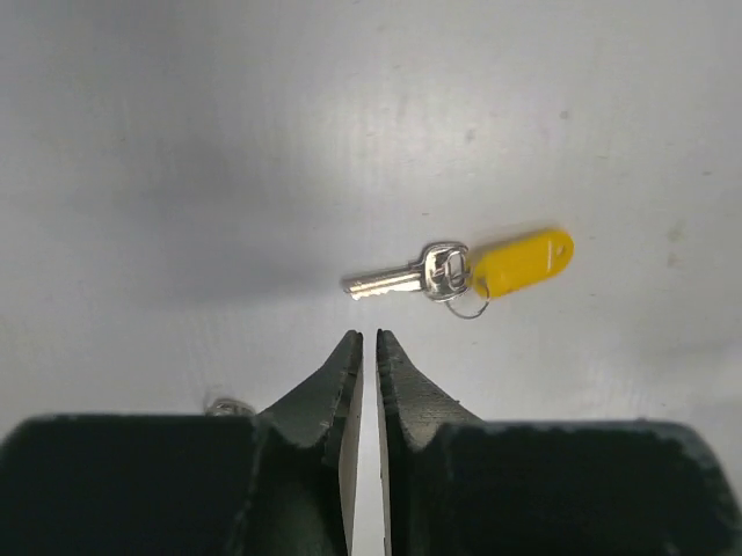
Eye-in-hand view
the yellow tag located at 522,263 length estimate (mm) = 47
